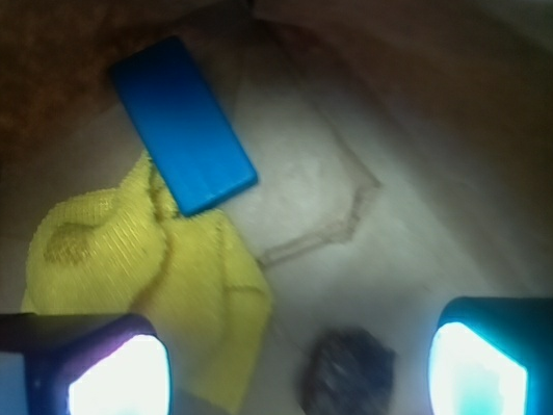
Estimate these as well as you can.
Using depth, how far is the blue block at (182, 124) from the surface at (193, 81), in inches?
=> 0.6 in
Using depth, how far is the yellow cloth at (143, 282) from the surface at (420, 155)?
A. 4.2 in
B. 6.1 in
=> A. 4.2 in
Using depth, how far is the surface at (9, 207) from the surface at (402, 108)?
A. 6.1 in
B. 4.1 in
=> A. 6.1 in
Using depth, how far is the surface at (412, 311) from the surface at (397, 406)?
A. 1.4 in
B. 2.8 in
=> A. 1.4 in
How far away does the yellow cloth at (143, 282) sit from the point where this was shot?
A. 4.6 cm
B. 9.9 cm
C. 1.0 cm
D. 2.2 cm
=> B. 9.9 cm
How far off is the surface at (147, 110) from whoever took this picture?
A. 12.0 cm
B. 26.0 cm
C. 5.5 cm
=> A. 12.0 cm
